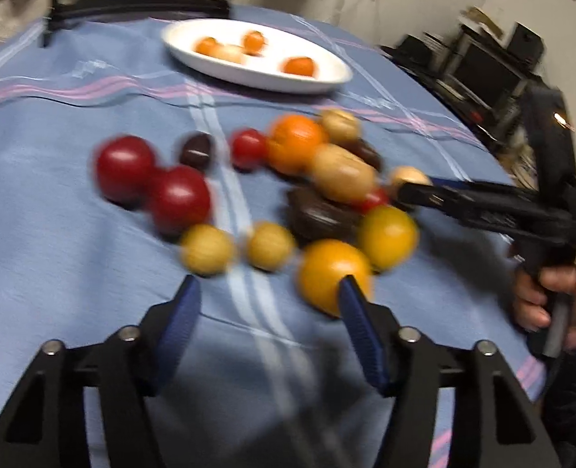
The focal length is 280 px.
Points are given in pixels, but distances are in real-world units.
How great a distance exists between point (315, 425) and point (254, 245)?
0.097 metres

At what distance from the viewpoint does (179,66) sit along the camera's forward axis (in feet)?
0.878

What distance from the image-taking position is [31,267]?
4.05 inches

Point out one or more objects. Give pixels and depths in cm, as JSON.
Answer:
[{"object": "yellow-orange fruit", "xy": [332, 273], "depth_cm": 13.5}]

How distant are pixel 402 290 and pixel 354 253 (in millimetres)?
63

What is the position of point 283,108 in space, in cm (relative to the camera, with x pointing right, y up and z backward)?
(-0.4, 13.0, -27.1)

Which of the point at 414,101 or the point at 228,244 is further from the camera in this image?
the point at 414,101

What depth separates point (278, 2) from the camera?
0.905m

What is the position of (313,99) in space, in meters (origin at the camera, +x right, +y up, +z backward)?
(0.032, 0.159, -0.306)

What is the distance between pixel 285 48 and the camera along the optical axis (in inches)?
15.14

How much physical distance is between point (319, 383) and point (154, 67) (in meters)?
0.338

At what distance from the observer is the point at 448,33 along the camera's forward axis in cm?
117.6

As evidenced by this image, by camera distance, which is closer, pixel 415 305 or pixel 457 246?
pixel 415 305

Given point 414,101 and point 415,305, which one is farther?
point 414,101

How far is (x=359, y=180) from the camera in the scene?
0.544 ft

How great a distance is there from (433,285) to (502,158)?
4.665 ft

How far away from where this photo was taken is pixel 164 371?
70 millimetres

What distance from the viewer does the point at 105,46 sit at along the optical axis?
0.840 feet
